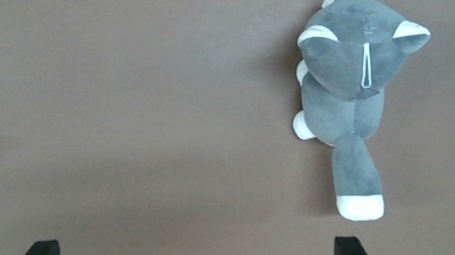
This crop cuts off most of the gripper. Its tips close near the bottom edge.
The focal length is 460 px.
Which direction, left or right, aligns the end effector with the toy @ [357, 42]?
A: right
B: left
A: right
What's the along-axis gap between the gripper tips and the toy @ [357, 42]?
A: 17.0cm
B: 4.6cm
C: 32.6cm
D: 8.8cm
C: 32.6cm
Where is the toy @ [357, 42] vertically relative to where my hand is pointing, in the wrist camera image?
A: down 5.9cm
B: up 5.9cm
B: up 5.9cm
